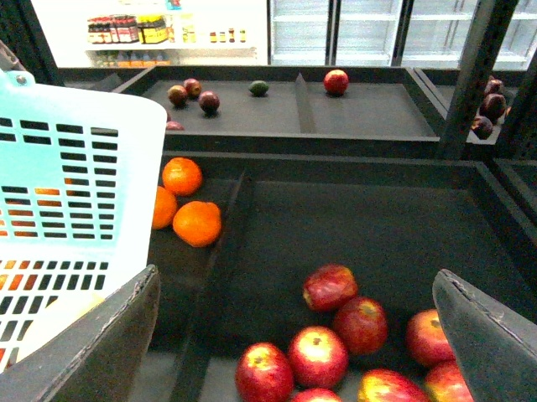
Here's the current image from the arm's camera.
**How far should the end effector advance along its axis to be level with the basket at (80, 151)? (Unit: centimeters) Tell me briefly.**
Approx. 24 cm.

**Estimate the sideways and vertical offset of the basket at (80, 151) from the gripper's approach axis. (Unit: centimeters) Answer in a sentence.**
Shift 20 cm to the left and 5 cm down.

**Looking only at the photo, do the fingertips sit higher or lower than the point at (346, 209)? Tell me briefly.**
In the photo, the fingertips appear lower than the point at (346, 209).

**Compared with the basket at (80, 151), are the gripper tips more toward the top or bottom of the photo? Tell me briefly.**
The gripper tips are nearer the bottom of the photo than the basket at (80, 151).

